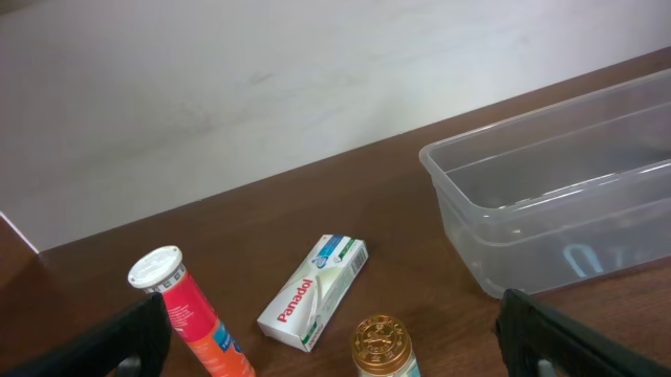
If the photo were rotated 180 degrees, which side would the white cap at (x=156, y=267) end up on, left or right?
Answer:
right
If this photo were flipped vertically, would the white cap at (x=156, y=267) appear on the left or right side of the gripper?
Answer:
left
